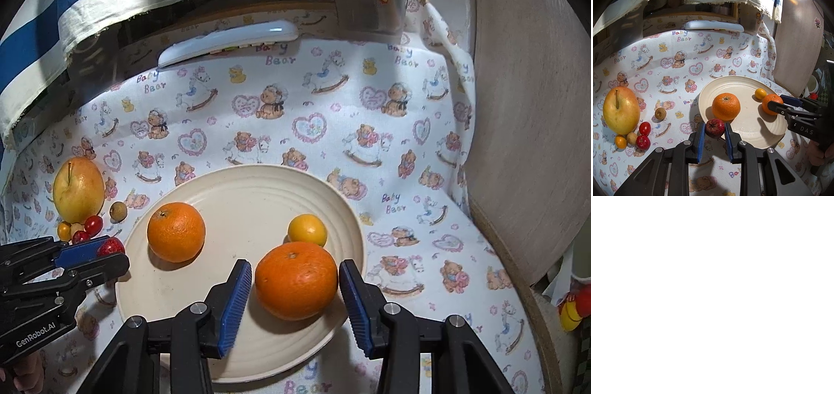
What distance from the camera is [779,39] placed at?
0.252m

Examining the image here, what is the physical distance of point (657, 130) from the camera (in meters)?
0.145

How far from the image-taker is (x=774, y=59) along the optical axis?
29.7 cm

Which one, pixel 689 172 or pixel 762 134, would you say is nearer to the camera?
pixel 689 172

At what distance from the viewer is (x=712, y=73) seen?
0.244 m

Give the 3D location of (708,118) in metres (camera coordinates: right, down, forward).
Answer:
(-0.009, 0.036, 0.162)

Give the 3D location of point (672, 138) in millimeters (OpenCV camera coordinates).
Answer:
(-70, 68, 139)

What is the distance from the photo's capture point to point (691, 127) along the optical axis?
0.159 metres

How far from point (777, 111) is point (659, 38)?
24.1 cm

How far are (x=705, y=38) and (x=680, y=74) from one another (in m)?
0.094

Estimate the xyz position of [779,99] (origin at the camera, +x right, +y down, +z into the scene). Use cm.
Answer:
(13.5, 0.3, 16.0)

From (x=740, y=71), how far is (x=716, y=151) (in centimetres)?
23.9

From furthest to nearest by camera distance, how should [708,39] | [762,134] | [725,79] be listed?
[725,79]
[708,39]
[762,134]

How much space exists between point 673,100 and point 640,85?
85 millimetres

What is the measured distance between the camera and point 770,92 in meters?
0.217

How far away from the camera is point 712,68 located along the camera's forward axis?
234mm

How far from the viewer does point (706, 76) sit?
0.238 m

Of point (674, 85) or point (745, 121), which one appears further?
point (674, 85)

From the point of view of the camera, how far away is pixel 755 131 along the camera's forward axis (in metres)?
0.152

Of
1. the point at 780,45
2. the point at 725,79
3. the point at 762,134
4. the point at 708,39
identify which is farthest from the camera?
the point at 780,45

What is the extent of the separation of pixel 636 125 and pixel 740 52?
31.5cm

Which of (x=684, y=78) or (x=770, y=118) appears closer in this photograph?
(x=770, y=118)

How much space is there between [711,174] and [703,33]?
24.8 centimetres
